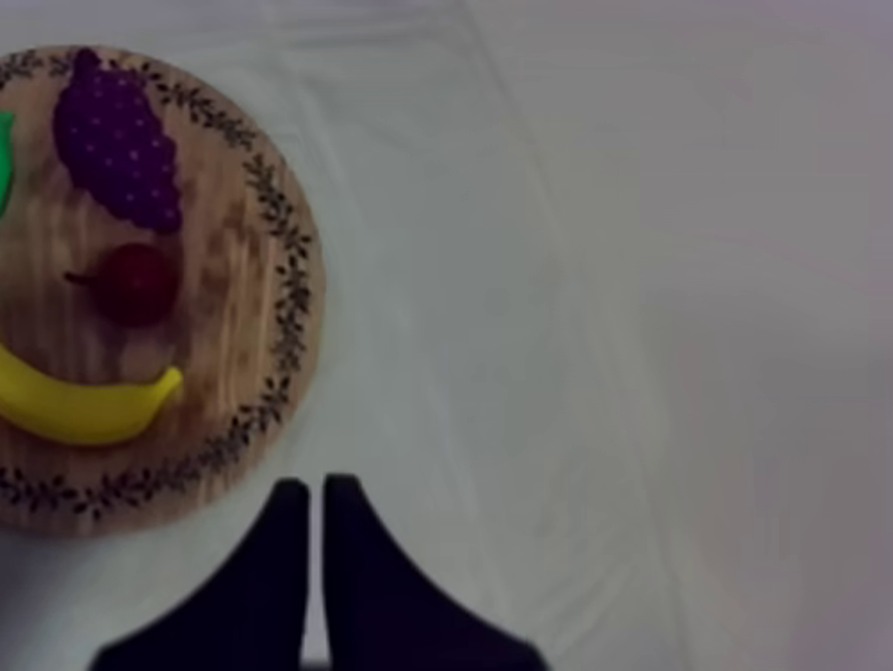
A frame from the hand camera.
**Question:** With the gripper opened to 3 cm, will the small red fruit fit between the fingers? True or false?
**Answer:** false

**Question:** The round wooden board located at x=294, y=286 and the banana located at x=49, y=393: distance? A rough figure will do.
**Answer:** 17 cm

